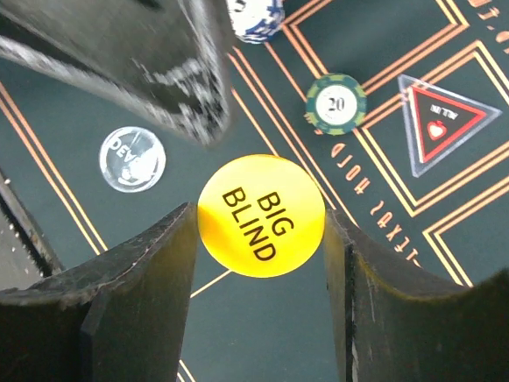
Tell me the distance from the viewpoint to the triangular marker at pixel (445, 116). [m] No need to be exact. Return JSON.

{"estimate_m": 0.26}

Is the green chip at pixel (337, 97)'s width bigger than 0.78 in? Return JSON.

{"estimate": true}

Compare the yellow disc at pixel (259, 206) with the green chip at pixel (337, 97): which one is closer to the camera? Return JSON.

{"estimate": "yellow disc"}

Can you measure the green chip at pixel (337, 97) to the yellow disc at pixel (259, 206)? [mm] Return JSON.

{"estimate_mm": 135}

